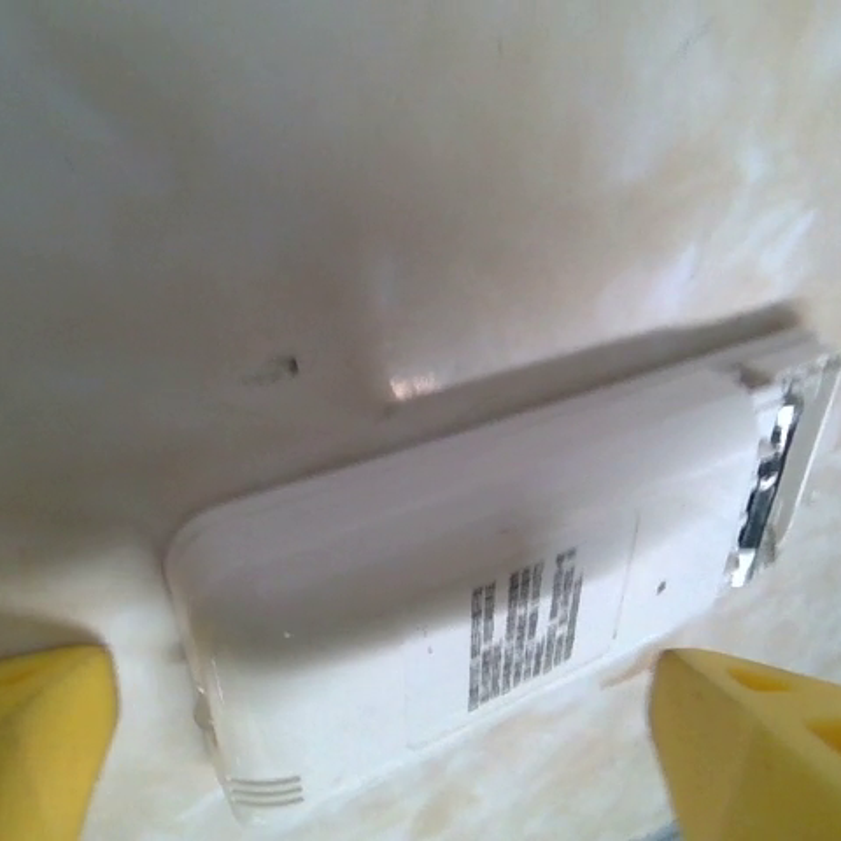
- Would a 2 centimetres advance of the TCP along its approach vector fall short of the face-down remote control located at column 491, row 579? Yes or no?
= No.
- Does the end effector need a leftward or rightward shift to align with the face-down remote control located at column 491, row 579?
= right
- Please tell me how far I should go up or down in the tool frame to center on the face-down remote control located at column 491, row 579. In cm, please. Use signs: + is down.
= -1.1
